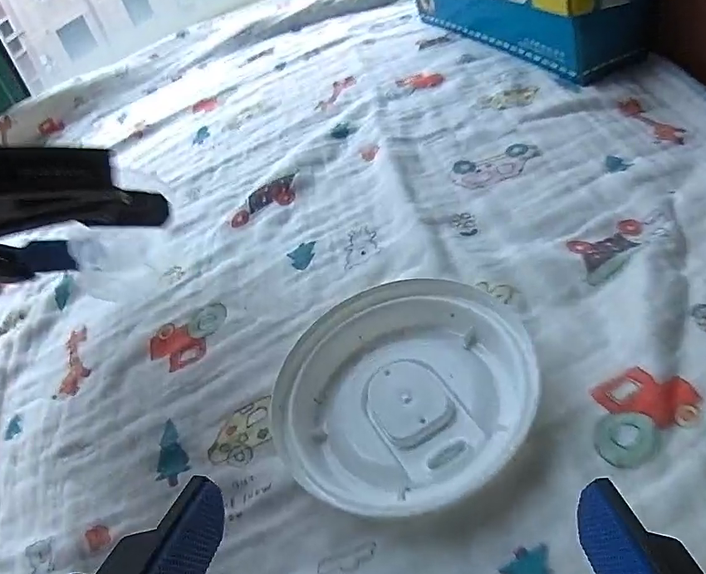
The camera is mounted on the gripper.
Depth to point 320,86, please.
approx. 15.6 inches
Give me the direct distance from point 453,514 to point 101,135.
approx. 20.5 inches
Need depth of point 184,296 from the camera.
approx. 10.5 inches
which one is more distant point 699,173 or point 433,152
point 433,152
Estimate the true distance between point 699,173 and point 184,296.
approx. 11.1 inches
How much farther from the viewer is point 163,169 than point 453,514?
approx. 9.2 inches
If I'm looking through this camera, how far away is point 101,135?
approx. 19.4 inches
